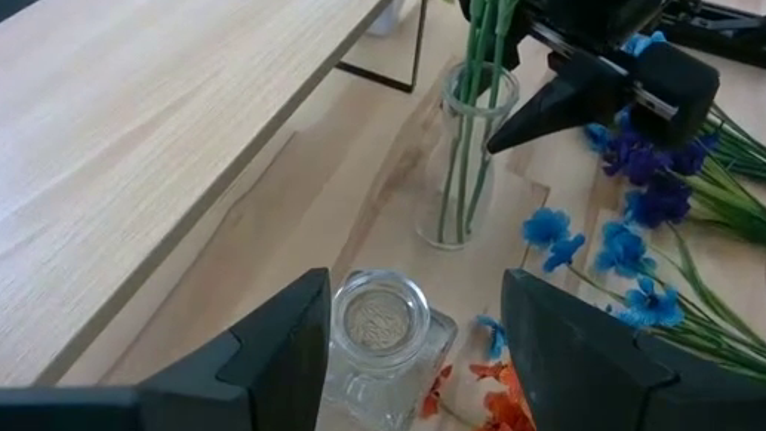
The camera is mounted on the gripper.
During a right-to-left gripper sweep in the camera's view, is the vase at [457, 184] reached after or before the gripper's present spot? before
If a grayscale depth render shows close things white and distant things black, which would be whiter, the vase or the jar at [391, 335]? the jar
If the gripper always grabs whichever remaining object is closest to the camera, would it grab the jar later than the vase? no
